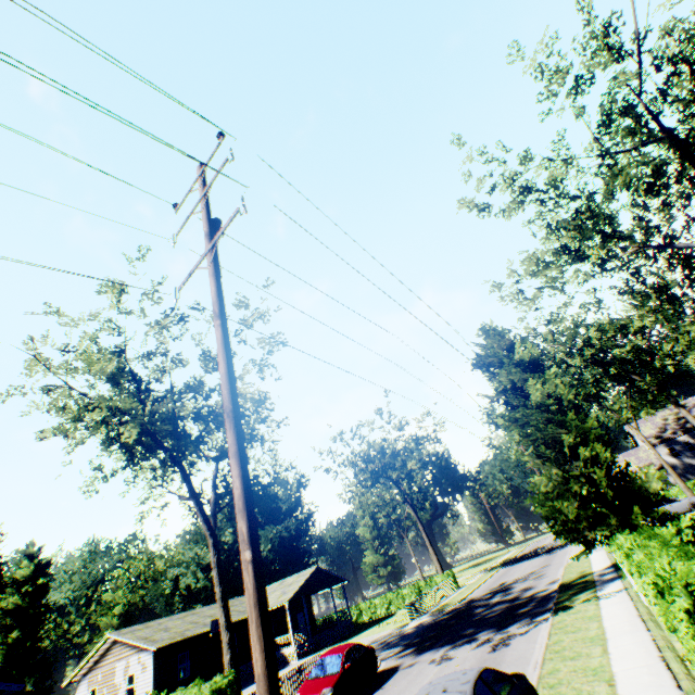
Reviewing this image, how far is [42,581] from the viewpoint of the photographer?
5028 cm

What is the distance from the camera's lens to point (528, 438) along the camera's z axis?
2162 cm

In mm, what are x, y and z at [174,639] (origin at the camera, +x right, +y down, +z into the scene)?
(-13699, 23061, 27484)

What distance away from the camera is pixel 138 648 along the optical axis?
90.4 ft

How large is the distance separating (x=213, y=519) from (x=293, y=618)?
26.6 meters

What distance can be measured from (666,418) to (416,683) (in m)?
61.9

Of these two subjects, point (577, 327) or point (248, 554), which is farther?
point (577, 327)

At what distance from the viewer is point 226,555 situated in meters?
49.8

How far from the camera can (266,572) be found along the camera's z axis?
5278 cm

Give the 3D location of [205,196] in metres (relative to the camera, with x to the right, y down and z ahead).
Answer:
(-2.89, -3.09, 7.09)

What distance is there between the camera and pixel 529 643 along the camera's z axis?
13.0 m

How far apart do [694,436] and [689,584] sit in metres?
61.7

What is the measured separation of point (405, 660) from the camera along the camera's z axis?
17109mm

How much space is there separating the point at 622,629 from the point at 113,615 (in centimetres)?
8844

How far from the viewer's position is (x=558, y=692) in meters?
8.41

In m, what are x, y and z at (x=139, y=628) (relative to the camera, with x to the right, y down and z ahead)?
(-18.02, 24.32, 30.11)

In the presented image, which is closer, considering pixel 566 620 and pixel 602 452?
pixel 566 620

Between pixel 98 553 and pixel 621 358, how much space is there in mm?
104273

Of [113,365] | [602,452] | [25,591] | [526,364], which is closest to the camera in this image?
[602,452]

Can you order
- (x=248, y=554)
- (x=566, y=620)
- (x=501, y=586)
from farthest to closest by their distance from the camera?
(x=501, y=586)
(x=566, y=620)
(x=248, y=554)

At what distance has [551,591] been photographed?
2039cm

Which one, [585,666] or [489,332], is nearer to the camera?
[585,666]

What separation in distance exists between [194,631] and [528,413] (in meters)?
32.0
